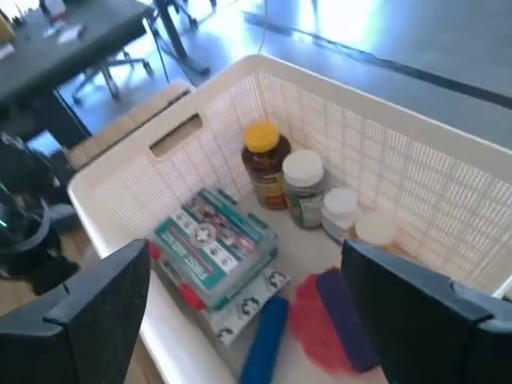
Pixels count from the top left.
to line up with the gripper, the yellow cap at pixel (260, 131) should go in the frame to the left.
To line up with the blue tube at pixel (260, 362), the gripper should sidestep right.
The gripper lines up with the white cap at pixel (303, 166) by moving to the right.
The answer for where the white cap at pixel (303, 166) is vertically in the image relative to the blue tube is up.
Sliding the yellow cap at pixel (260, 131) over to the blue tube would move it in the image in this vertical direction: down.
